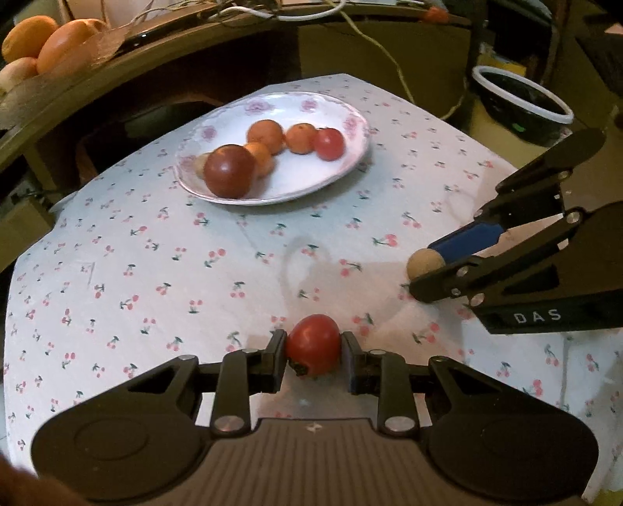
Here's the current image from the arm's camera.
**Question:** From the camera, how far is the small red tomato @ (313, 344)?
(A) 1.9 cm
(B) 13.4 cm
(C) 7.0 cm
(D) 3.6 cm
**Answer:** B

**Question:** What depth does the camera see the cherry-print tablecloth @ (194, 265) at?
(A) 62.2 cm
(B) 35.8 cm
(C) 20.6 cm
**Answer:** C

**Question:** Could you estimate how far the wooden shelf @ (116, 74) is from the camera?
(A) 39.4 cm
(B) 21.0 cm
**Answer:** B

**Question:** Compute the depth of the surface at (184, 271) in camera coordinates.
(A) 12.8 cm
(B) 20.3 cm
(C) 8.1 cm
**Answer:** B

**Question:** If you measured straight from the surface at (292, 205) to the small red tomato @ (313, 344) with a ruler, what would you get?
(A) 17.9 cm
(B) 25.5 cm
(C) 36.4 cm
(D) 12.6 cm
**Answer:** D

**Question:** Not the pixel distance, the real one: how far is the surface at (183, 117) from the cherry-print tablecloth @ (194, 265)?
(A) 29.1 cm
(B) 3.6 cm
(C) 7.2 cm
(D) 14.5 cm
**Answer:** A

